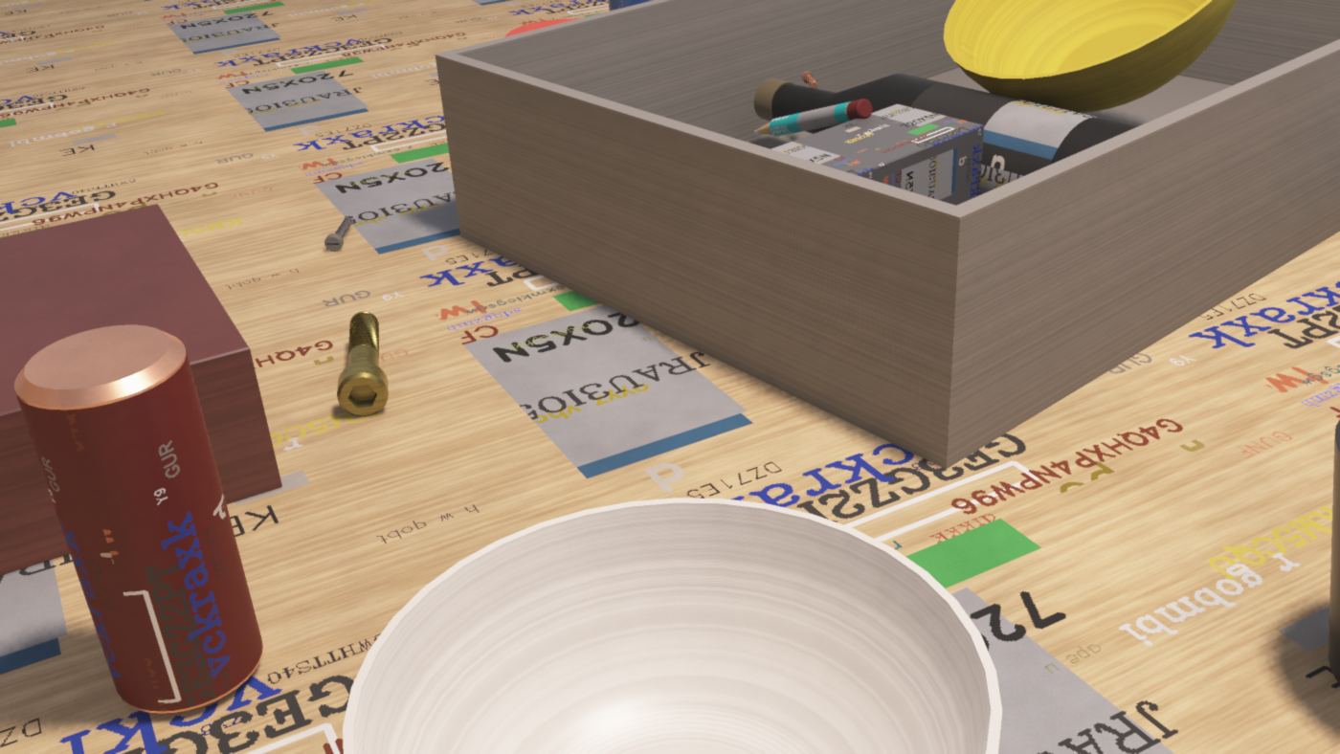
Measured point to point, the bolt near 336,238 and the bowl near 1079,43 are 512 mm apart.
The actual distance between the marker near 817,118 and the can near 143,514 is close to 504 mm.
Looking through the camera, the marker near 817,118 is about 805 mm away.
